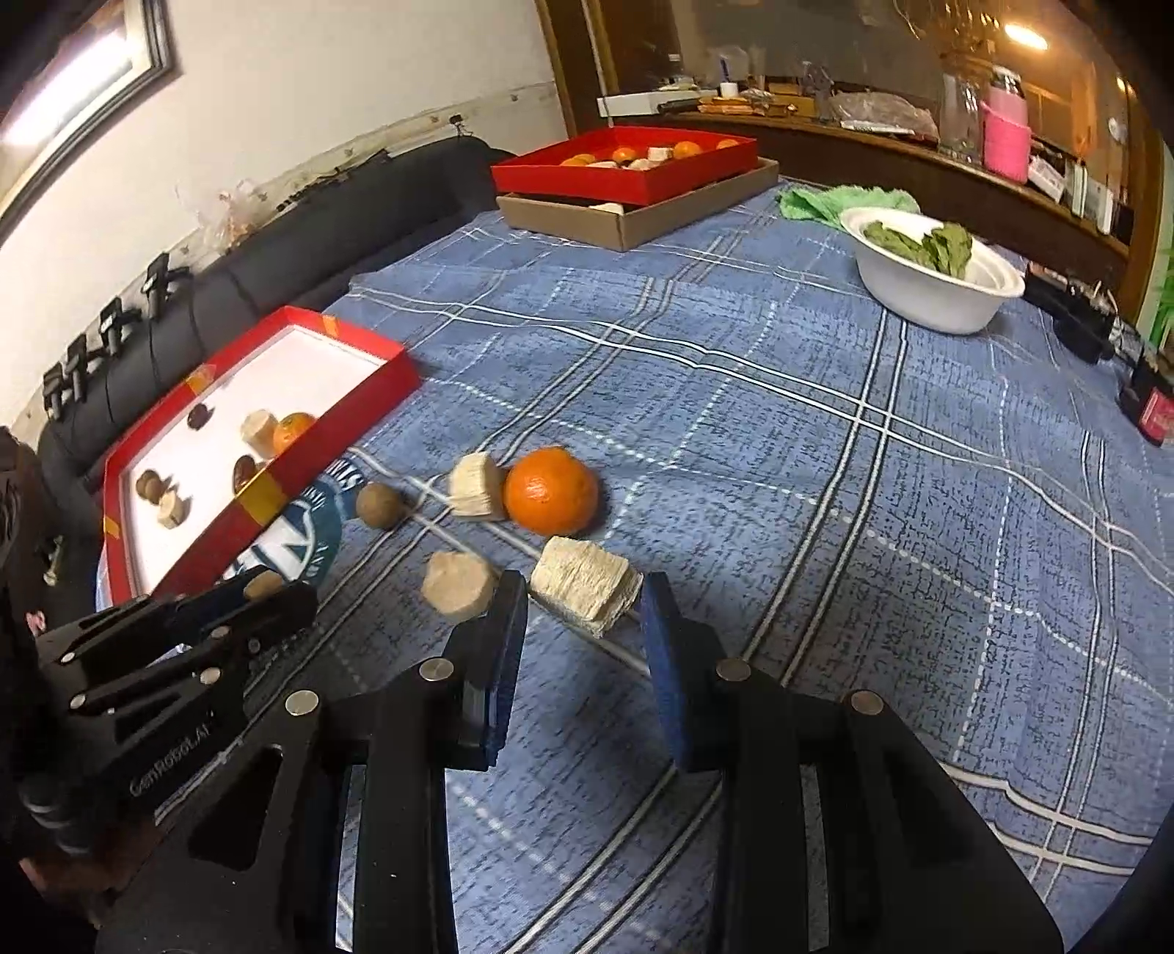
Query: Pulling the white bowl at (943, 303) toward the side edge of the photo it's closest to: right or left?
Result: right
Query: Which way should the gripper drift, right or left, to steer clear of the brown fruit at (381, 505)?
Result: right
